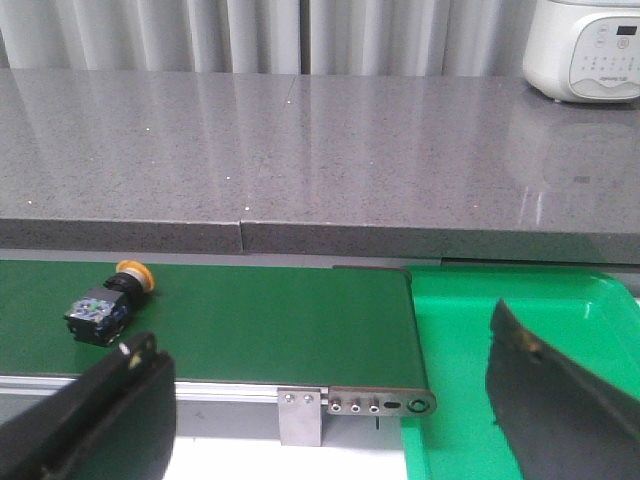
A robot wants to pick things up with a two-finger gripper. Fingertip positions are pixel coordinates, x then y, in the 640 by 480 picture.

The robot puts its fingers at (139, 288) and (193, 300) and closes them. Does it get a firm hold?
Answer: No

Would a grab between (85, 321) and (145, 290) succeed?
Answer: No

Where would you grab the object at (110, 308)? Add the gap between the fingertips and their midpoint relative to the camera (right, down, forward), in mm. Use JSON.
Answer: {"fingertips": [[55, 328], [120, 345]], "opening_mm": 65, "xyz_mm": [-191, 90, 414]}

